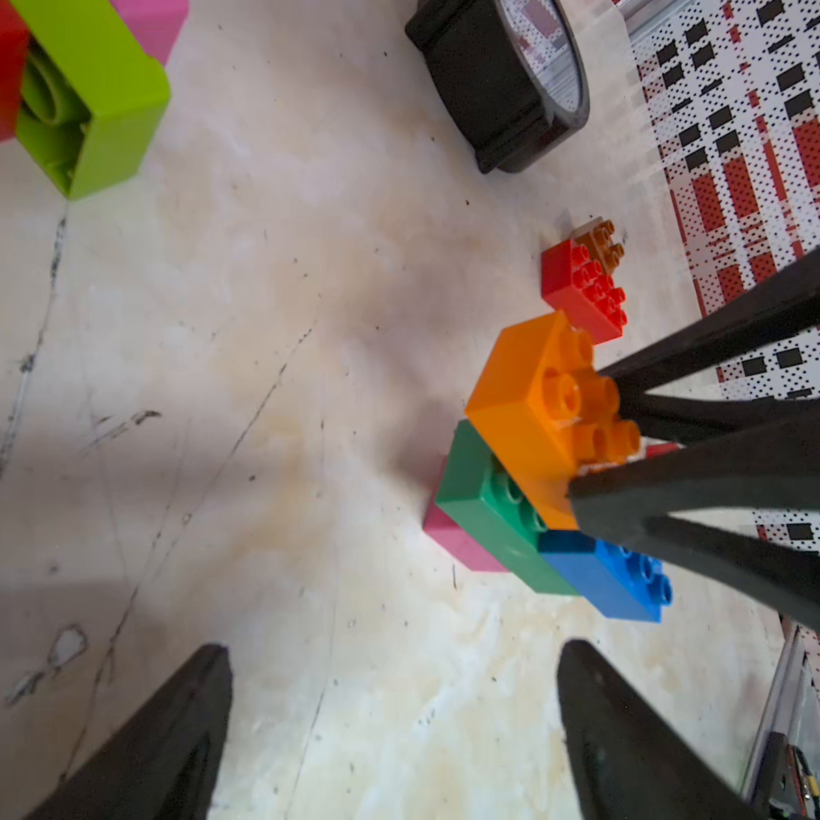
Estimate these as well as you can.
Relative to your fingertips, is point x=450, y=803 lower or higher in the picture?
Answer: Point x=450, y=803 is lower in the picture.
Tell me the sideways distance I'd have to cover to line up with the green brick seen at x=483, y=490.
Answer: Looks like 0.03 meters right.
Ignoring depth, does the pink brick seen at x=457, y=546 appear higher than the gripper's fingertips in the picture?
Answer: Yep.
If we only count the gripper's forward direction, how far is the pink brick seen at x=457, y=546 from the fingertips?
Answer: 0.07 meters along the approach axis.
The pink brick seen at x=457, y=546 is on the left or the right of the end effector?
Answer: From what I can see, right.
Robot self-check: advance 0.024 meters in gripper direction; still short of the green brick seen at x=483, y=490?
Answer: Yep
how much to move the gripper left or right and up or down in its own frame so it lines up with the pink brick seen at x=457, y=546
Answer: It's 0.02 meters right and 0.03 meters down.
